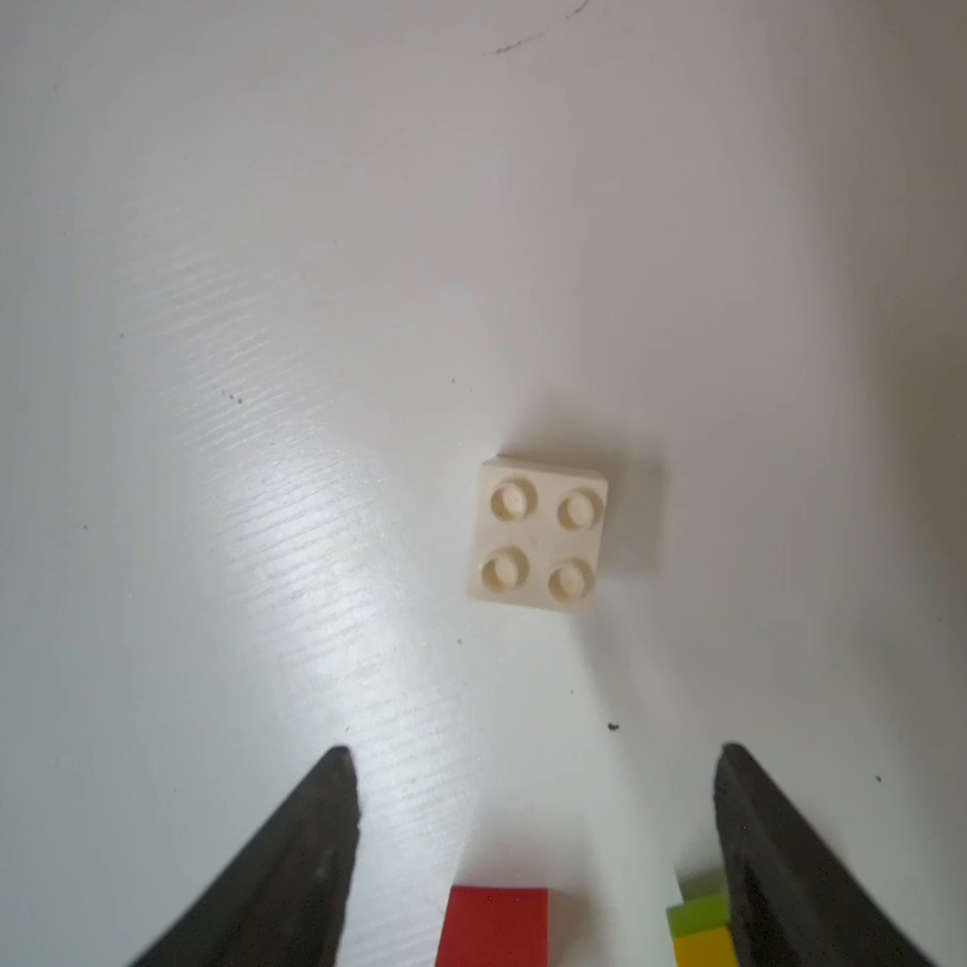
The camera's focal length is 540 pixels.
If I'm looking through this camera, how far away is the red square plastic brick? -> ~166 millimeters
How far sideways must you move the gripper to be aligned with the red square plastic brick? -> left 14 millimeters
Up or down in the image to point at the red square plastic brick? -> down
